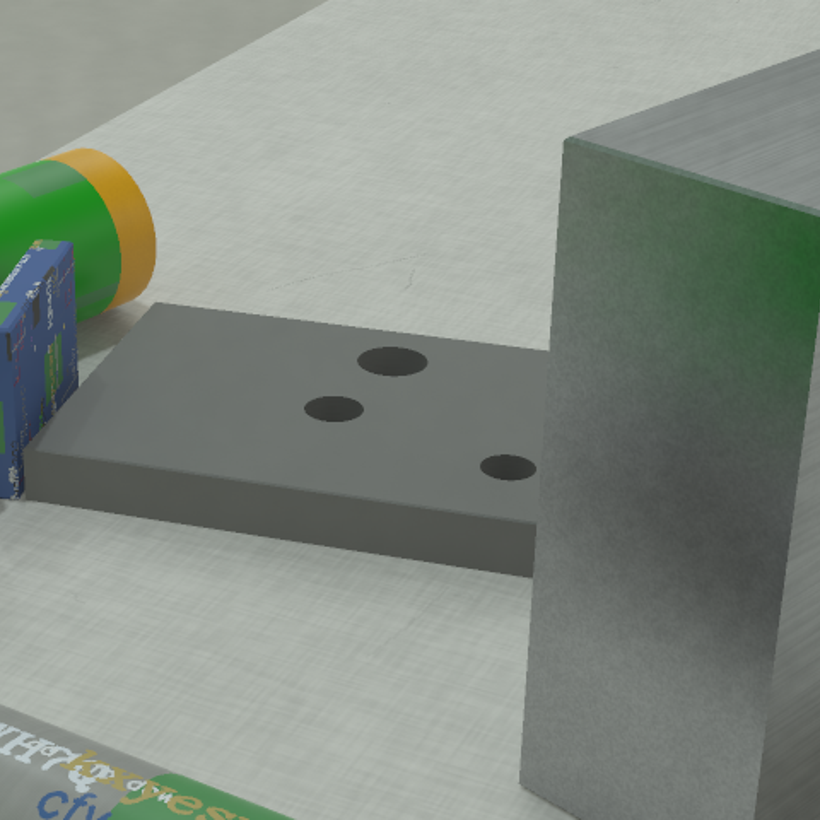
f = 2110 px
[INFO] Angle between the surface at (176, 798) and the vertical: 80°
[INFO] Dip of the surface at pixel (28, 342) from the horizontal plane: 90°
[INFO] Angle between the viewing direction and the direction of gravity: 64°
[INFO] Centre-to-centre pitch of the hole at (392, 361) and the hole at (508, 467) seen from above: 7cm
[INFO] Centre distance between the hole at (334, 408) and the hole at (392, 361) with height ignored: 3cm
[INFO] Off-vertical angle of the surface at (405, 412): 90°
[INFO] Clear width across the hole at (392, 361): 2cm
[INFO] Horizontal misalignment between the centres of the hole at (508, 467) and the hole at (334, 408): 5cm
